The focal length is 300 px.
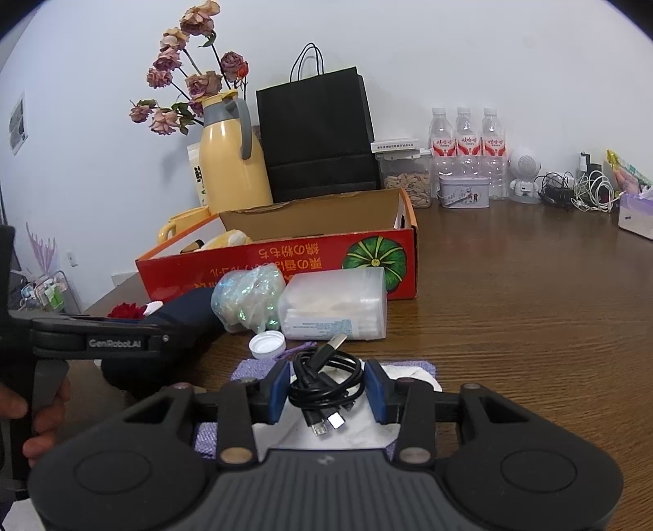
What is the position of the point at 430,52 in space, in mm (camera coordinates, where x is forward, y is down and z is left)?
(524, -582, -248)

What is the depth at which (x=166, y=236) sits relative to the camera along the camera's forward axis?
551 mm

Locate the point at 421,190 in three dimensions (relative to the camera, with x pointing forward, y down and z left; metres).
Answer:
(0.589, -0.218, -0.197)

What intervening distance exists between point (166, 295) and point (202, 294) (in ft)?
0.297

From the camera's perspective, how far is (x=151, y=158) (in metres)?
0.849

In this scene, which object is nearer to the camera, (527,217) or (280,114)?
(527,217)

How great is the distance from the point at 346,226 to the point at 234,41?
2.212 feet

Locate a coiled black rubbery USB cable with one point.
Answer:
(327, 376)

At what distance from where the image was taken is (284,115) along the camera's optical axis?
60.6cm

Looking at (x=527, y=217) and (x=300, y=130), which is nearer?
(x=527, y=217)

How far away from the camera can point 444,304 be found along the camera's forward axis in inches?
10.51

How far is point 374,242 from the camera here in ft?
0.856

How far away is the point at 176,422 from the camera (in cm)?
6.7

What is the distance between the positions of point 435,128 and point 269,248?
1.883 feet

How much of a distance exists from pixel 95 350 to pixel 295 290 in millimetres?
162

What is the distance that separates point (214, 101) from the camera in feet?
1.625

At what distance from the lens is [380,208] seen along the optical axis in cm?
46.4

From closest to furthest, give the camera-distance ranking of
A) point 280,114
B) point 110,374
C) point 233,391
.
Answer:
1. point 233,391
2. point 110,374
3. point 280,114

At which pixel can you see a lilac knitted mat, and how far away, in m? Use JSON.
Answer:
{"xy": [253, 368], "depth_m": 0.218}

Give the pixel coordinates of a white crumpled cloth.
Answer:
(347, 437)
